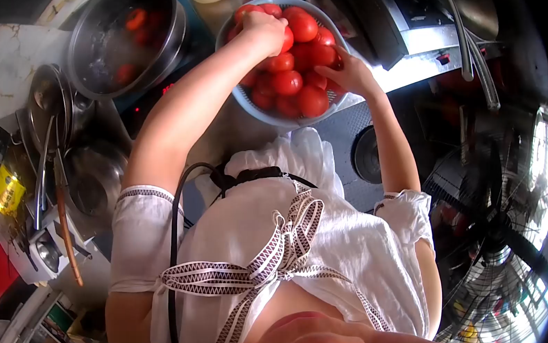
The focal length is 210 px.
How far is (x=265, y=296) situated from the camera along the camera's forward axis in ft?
0.496

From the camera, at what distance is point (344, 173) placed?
4.542ft

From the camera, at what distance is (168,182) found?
0.690 ft

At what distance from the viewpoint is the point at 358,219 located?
0.709ft

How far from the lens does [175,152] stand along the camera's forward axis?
22.4 cm

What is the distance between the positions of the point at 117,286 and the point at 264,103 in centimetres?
45.7

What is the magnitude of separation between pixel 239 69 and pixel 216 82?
0.038 meters

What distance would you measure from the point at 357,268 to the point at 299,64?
1.288ft

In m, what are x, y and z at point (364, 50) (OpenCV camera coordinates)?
(0.282, -0.366, 0.530)

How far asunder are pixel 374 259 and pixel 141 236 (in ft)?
0.753

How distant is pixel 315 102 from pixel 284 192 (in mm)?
232

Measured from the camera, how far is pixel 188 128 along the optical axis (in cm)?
22.8

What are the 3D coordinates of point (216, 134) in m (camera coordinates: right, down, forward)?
(-0.155, -0.102, 0.566)

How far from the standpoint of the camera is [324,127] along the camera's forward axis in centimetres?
130.7

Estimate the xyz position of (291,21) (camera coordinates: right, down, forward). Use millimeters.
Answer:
(44, -303, 351)

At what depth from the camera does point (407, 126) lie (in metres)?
1.344

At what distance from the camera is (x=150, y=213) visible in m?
0.173
